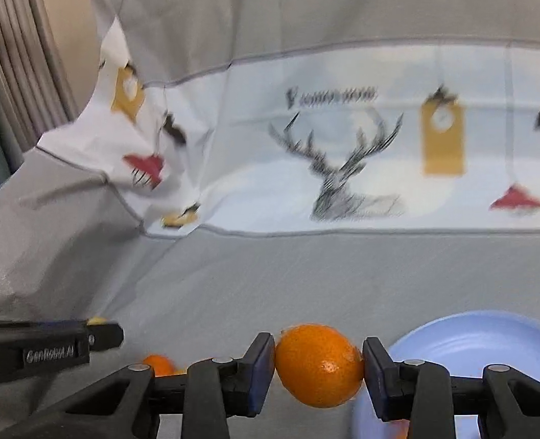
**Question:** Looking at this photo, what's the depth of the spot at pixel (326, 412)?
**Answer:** 28.3cm.

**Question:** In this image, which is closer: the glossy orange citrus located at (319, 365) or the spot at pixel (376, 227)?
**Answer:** The glossy orange citrus located at (319, 365).

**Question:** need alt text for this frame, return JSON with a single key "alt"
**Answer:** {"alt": "Black gripper fingers holding an orange above a grey cloth with a white band printed with a stag's head"}

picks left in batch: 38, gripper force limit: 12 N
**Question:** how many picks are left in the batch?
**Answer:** 38 picks

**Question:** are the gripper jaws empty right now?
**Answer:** No, there's a round orange fruit between them.

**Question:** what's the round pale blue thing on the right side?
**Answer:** It looks like a plate.

